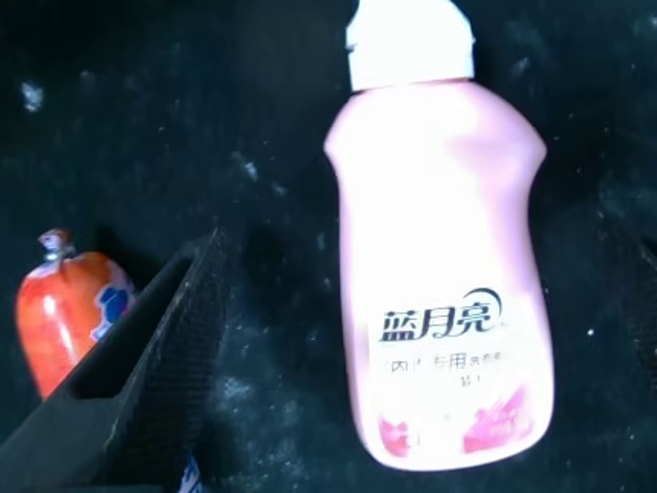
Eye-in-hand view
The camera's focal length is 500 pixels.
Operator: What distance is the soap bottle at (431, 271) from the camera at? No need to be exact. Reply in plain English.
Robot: The soap bottle at (431, 271) sits about 114 mm away.
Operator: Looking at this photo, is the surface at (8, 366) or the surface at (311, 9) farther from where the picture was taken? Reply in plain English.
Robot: The surface at (8, 366), it's more distant.
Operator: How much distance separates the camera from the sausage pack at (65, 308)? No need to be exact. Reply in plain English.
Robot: Maybe 119 mm.
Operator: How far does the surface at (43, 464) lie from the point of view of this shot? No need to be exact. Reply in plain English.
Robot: 68 mm from the camera.
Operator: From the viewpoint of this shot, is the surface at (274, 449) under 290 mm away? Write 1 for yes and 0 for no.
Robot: 1
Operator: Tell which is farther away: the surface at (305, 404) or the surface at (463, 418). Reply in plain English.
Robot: The surface at (305, 404) is deeper.
